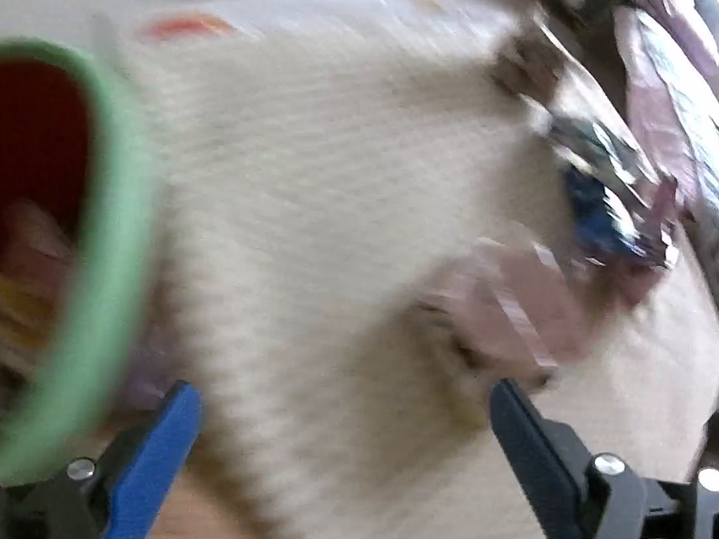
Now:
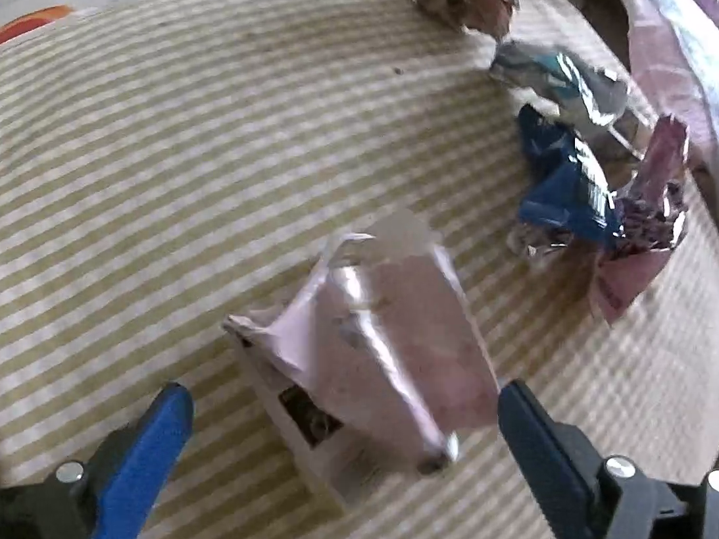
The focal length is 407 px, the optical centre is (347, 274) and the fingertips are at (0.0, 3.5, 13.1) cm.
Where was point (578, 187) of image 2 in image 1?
[611, 222]
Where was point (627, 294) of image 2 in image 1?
[636, 299]
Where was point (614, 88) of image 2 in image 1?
[632, 153]
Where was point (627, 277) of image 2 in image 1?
[637, 287]
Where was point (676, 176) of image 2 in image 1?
[671, 218]
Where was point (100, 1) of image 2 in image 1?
[257, 25]
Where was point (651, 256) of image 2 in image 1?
[653, 273]
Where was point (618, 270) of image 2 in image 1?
[632, 282]
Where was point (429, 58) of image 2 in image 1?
[501, 116]
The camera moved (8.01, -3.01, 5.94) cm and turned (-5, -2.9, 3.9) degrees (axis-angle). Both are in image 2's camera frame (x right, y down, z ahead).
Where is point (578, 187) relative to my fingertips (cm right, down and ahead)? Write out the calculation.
Match in image 1: (611, 222)
Lens distortion: too large to triangulate
Depth by eye: about 14.9 cm
Right of the camera: about 9.8 cm
Down from the camera: about -3.7 cm
Offset = (right, down, depth) - fingertips = (9.8, -3.7, 14.9) - (0.0, 3.5, 13.1) = (9.8, -7.2, 1.8) cm
Would closing now pinch that exact spot? no
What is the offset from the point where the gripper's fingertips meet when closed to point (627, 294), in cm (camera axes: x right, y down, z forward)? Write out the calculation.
Match in image 1: (636, 299)
Lens distortion: too large to triangulate
Depth by eye: about 17.1 cm
Right of the camera: about 14.2 cm
Down from the camera: about 1.0 cm
Offset = (right, down, depth) - fingertips = (14.2, 1.0, 17.1) - (0.0, 3.5, 13.1) = (14.2, -2.5, 4.0) cm
Would closing now pinch that exact spot? no
